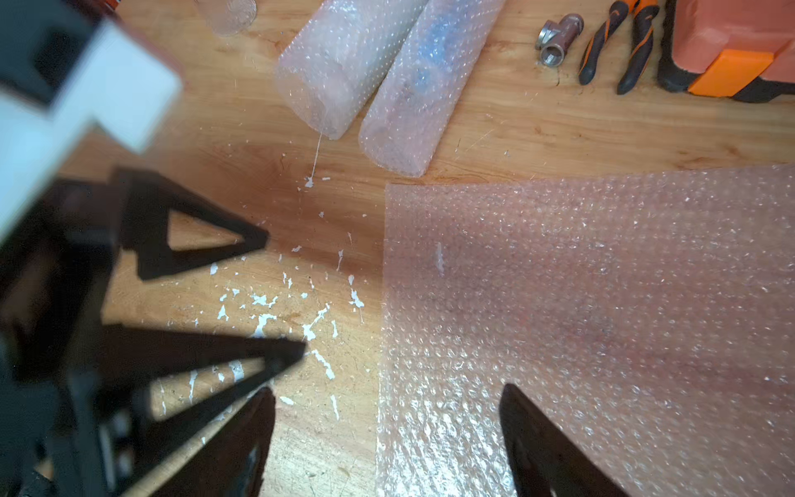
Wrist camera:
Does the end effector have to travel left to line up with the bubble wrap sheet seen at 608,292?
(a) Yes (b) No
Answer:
b
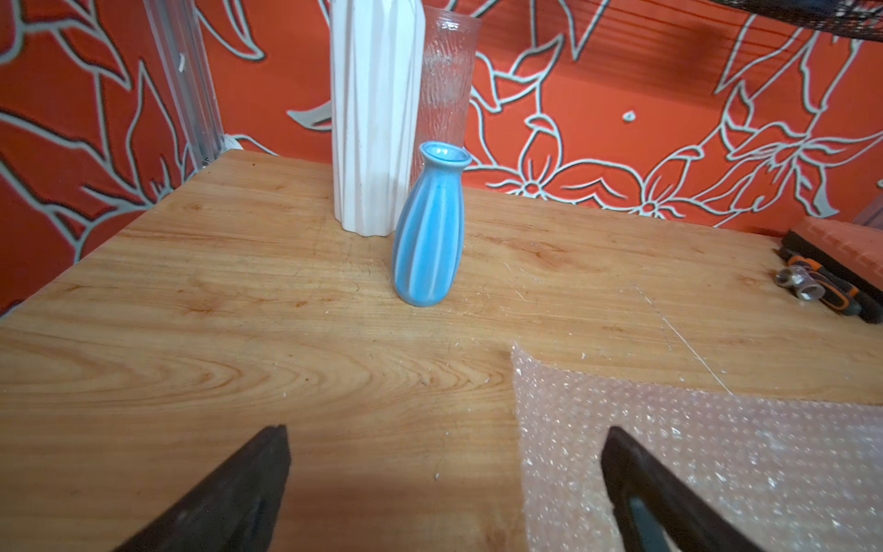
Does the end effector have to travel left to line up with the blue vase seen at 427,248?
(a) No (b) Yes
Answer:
b
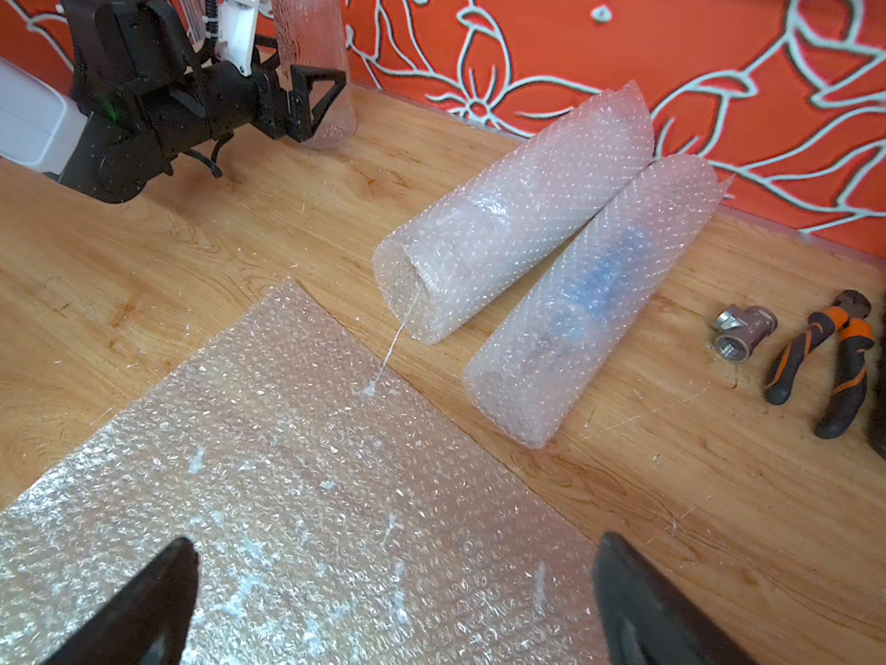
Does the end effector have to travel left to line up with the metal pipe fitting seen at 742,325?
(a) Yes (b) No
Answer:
b
